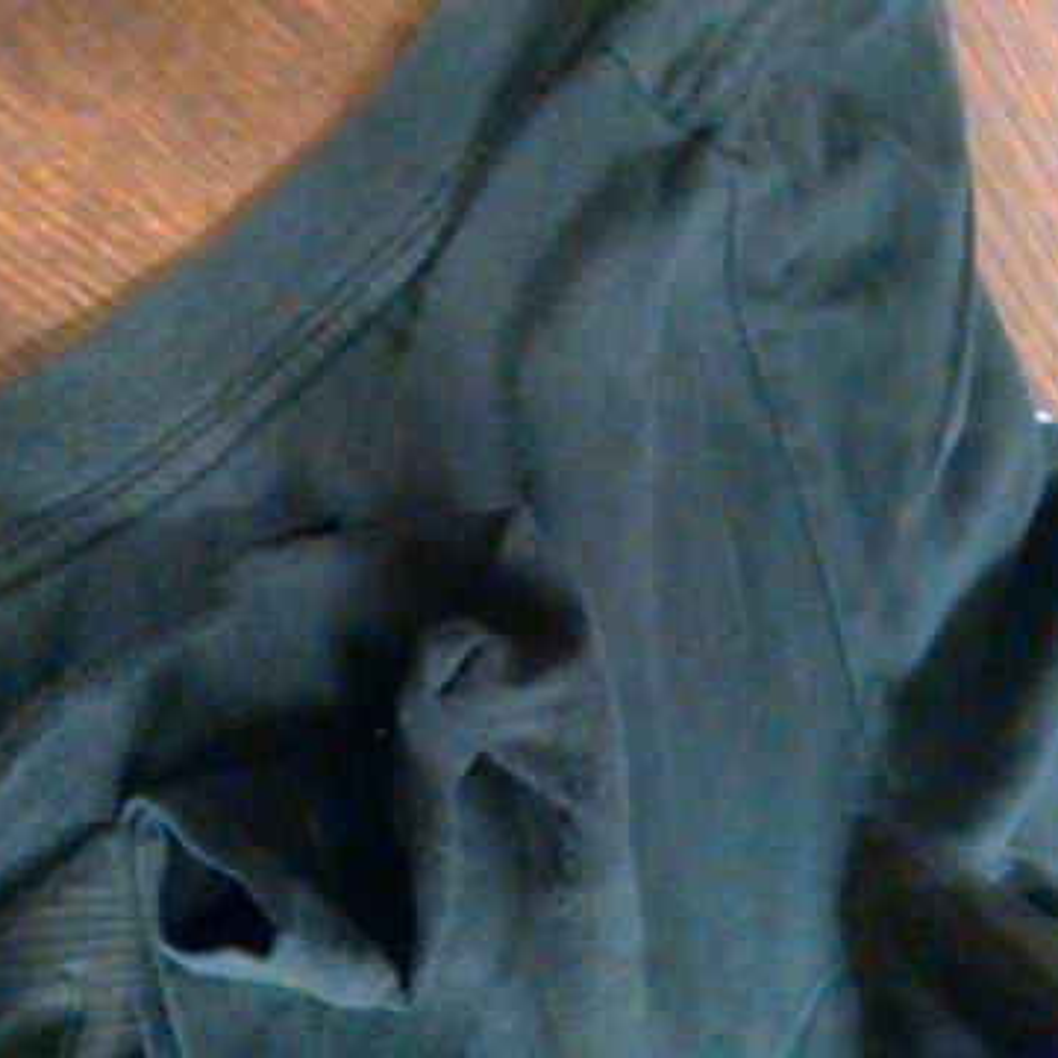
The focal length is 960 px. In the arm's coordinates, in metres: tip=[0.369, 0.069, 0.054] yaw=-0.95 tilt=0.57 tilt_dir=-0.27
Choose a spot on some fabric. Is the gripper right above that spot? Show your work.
Fabric: at (327, 695)
Going straight down, the gripper lands at: (312, 711)
Error right in the image ≈ 0.003 m
Error up in the image ≈ 0.002 m
Image right, in the arm's axes = (cos(yaw), sin(yaw)) = (cos(-0.95), sin(-0.95)) = (0.582, -0.813)
Image up, in the arm's axes = (-sin(yaw), cos(yaw)) = (0.813, 0.582)
Move = error right × image right + error up × image up = 0.003 × (0.582, -0.813) + 0.002 × (0.813, 0.582) = (0.003, -0.001) m
New position = tip + move = (0.369, 0.069) + (0.003, -0.001) = (0.372, 0.068) m
Length of the move = √(0.003² + (-0.001)²) = 0.003 m
Lined up (within 0.02 m)? 0.003 < 0.02, so yes
